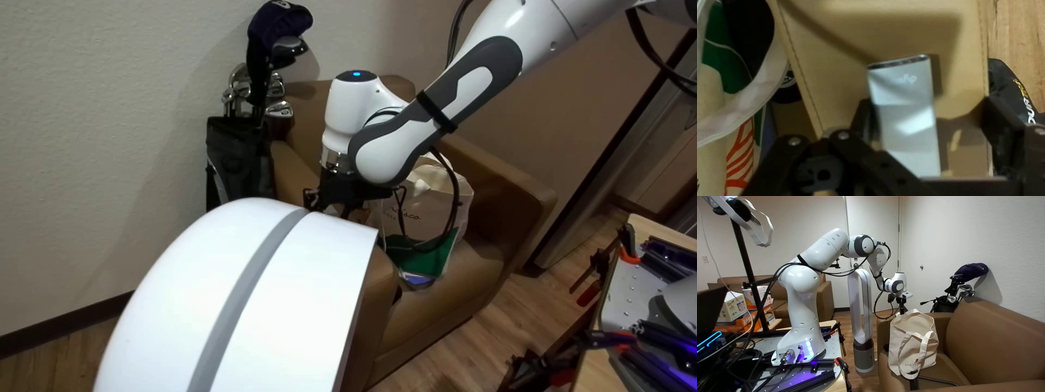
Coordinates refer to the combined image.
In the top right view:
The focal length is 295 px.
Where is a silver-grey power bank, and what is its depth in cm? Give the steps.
Location: (904, 98)
Edge pixels: (877, 120), (934, 115)
Size in the image = sqrt((934 - 877)^2 + (120 - 115)^2) = 57 px
Actual size ≈ 3.0 cm
Depth = focal length * actual size / size in the image = 295 * 3.0 / 57 = 15.5 cm
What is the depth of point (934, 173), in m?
0.169
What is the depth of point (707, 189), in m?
0.210
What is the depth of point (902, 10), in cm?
13.7
